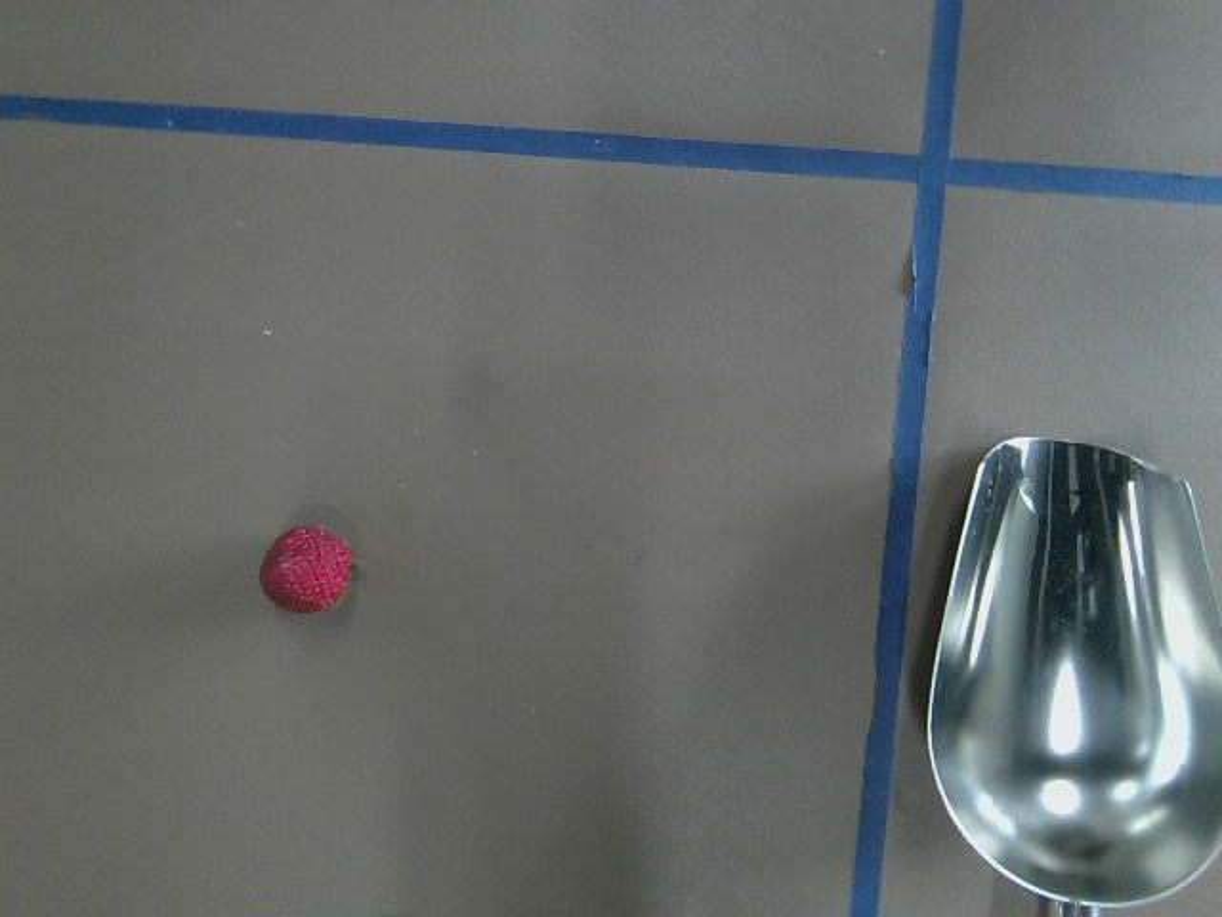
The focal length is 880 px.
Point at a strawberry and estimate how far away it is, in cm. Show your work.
Position in the image: (308, 562)
Edge pixels: (268, 551), (346, 590)
Size in pixels = √((346 − 268)² + (590 − 551)²) = 87 px
True size ≈ 3.0 cm
Distance from the camera = focal length × true size / size in pixels = 880 × 3.0 / 87 = 30.3 cm
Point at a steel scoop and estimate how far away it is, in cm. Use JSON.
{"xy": [1075, 698], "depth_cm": 29.7}
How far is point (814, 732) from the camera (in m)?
0.32
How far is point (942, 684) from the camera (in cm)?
30.4
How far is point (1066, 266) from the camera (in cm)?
31.5
